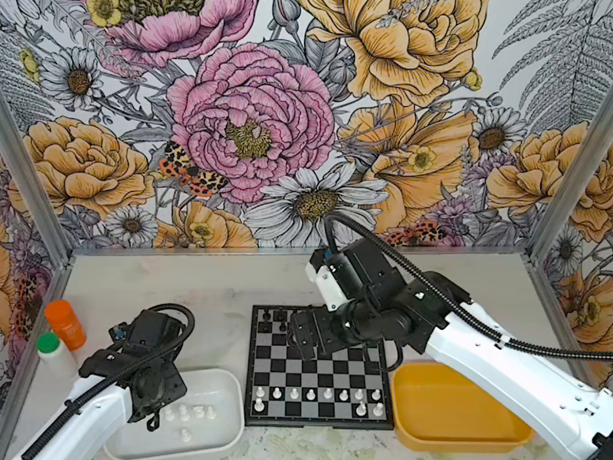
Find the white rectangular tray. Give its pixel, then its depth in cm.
(209, 419), 94.1 cm
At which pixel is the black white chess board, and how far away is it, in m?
(347, 388), 0.964 m
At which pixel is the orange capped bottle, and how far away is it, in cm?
(61, 314), 97.8 cm
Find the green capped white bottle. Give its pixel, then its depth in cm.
(57, 360), 95.3 cm
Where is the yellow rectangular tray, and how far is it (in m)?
(422, 404), 0.991 m
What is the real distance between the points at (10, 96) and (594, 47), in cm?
111.6
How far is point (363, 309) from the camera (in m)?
0.628
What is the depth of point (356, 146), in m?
1.069
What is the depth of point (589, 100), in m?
0.995
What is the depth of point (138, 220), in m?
1.220
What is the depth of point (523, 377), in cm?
48.4
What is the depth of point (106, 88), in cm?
96.7
